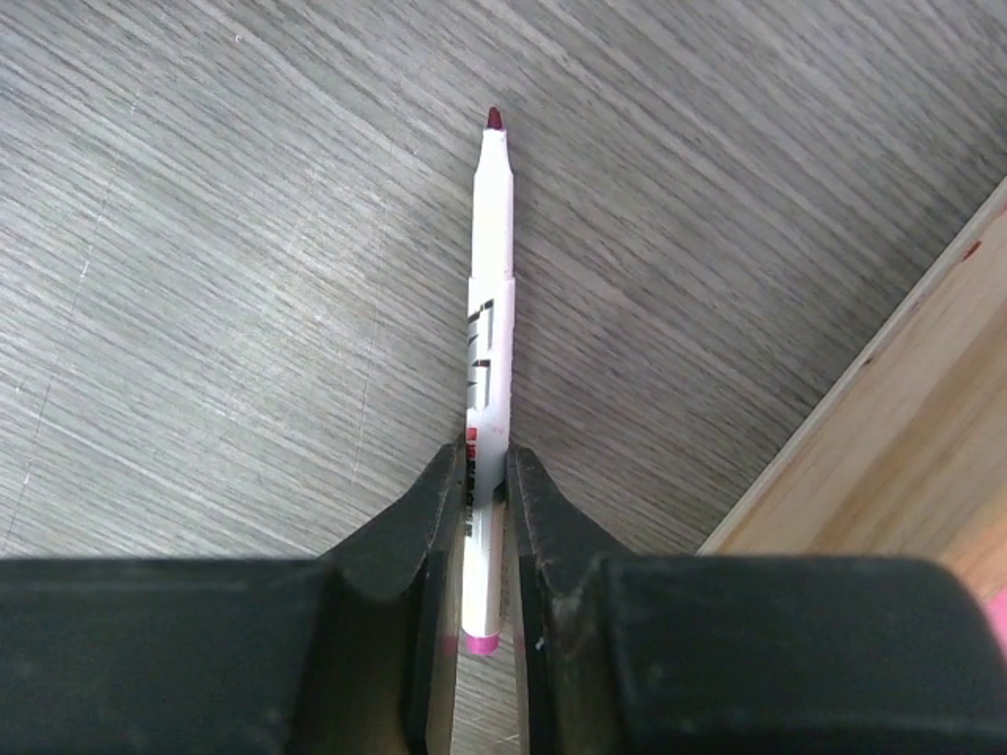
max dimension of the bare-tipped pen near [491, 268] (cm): 12.7
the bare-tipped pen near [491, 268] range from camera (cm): 12.9
